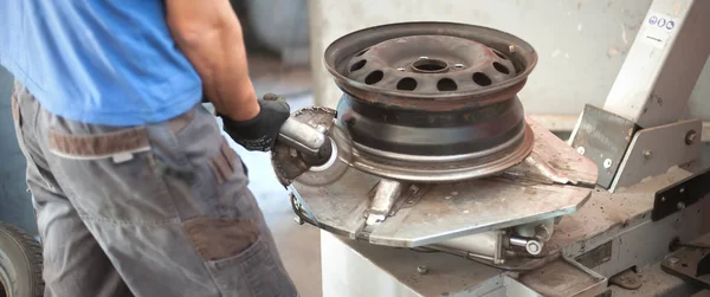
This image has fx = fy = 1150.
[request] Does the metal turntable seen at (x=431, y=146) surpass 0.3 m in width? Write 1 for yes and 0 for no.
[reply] 1
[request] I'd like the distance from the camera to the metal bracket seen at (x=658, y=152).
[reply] 2.4 m.
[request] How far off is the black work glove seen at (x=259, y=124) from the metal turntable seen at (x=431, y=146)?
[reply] 0.3 m.
